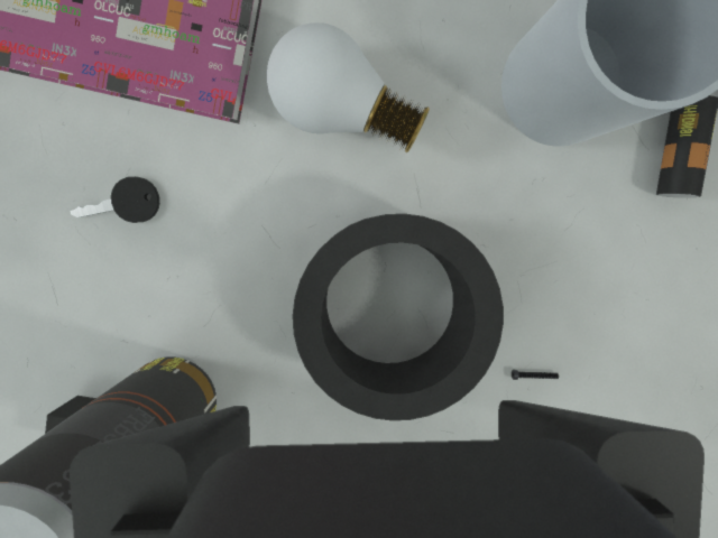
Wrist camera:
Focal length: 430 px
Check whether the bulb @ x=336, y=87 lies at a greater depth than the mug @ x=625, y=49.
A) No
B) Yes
A
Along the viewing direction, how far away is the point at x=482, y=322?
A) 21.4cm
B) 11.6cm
A
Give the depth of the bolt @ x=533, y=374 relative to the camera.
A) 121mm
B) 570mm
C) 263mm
C
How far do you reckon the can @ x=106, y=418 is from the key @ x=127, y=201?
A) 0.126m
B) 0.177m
A
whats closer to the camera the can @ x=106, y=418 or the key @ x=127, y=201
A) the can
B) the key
A
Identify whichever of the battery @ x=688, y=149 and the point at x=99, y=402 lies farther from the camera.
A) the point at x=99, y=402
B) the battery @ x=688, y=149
B
